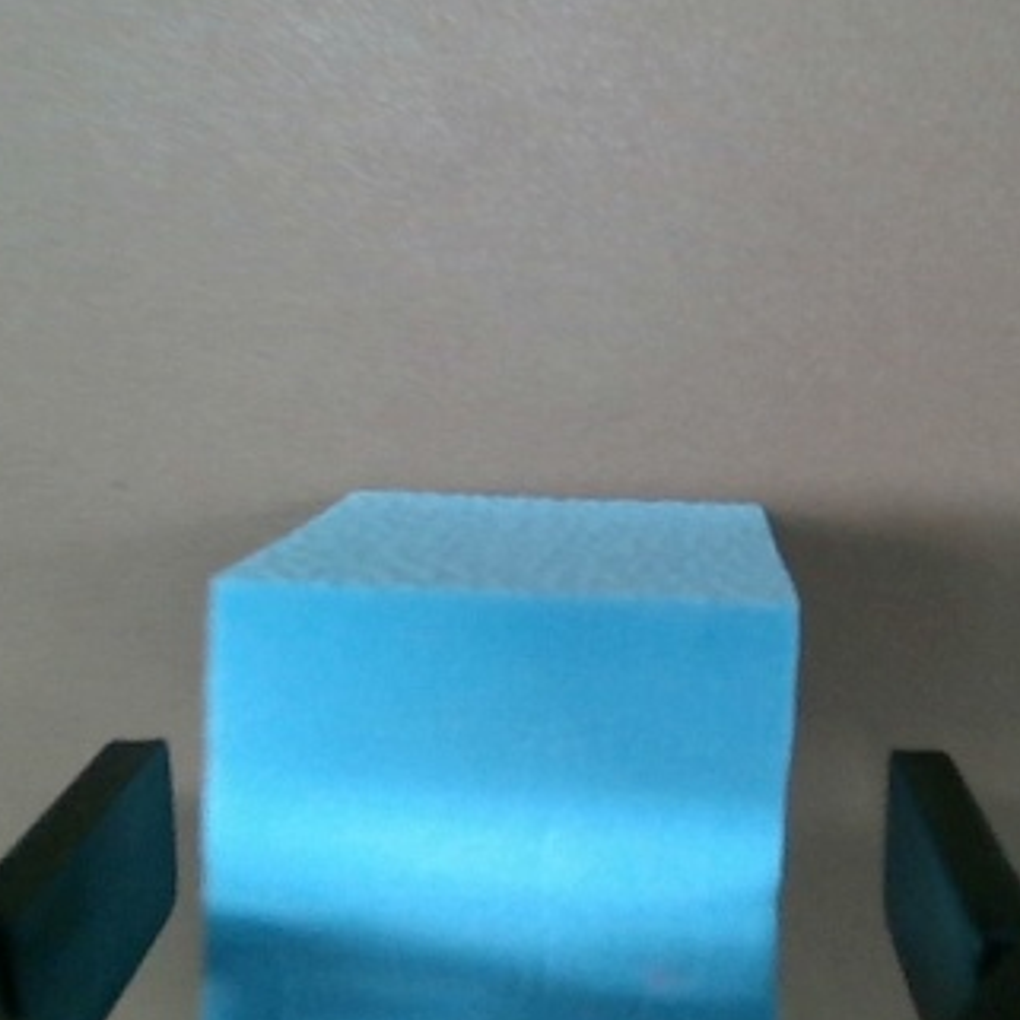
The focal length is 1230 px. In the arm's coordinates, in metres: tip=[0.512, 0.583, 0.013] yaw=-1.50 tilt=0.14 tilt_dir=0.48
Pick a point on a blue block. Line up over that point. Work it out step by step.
Blue block: pixel (503, 789)
Where the gripper would land: (540, 776)
Offset right in the image ≈ 0.001 m
Offset up in the image ≈ 0.013 m
Image right, in the arm's axes = (cos(yaw), sin(yaw)) = (cos(-1.50), sin(-1.50)) = (0.071, -0.997)
Image up, in the arm's axes = (-sin(yaw), cos(yaw)) = (0.997, 0.071)
Move = offset right · image right + offset up · image up = 0.001 · (0.071, -0.997) + 0.013 · (0.997, 0.071) = (0.013, 0.000) m
New position = tip + move = (0.512, 0.583) + (0.013, 0.000) = (0.525, 0.583) m
Length of the move = √(0.013² + 0.000²) = 0.013 m
Lined up before the move (within 0.02 m)? 0.013 < 0.02, so yes
